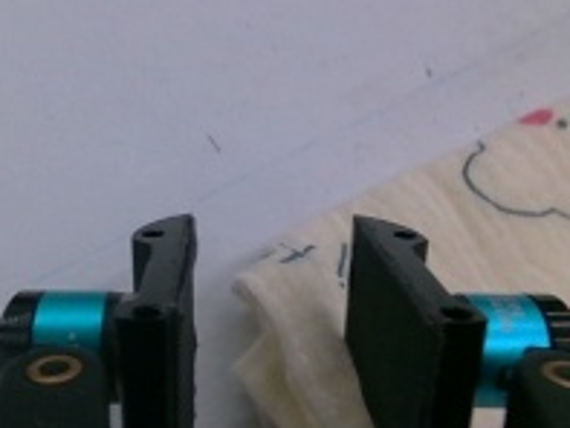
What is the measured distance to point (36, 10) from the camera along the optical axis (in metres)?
0.170

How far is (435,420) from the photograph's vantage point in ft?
0.239

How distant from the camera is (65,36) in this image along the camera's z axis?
16.7 cm

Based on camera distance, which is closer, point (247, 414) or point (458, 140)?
point (247, 414)

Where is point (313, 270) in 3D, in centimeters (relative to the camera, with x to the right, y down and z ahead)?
(0.4, 0.9, 10.2)

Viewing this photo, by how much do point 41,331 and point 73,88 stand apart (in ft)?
0.318

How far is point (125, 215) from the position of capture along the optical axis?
0.140 m

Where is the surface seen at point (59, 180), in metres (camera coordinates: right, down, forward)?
(-0.053, -0.008, 0.142)

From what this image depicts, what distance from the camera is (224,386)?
123 mm

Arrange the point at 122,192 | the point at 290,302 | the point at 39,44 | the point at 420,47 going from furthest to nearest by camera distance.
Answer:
1. the point at 420,47
2. the point at 39,44
3. the point at 122,192
4. the point at 290,302

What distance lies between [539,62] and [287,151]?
0.272 feet

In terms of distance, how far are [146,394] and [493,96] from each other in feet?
0.457

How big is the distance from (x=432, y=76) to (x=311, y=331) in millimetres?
106

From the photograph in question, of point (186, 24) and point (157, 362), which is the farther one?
point (186, 24)

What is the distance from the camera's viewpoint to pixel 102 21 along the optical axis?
0.564 feet

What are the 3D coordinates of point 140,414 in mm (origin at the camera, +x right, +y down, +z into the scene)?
(-17, 24, 73)

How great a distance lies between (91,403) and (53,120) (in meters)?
0.106

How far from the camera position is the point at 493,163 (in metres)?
0.137

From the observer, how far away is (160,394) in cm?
7.3

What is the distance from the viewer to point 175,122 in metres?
0.157

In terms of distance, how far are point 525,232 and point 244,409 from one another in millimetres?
65

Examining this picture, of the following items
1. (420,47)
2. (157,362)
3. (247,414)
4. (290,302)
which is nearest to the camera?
(157,362)

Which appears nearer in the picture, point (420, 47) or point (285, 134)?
point (285, 134)
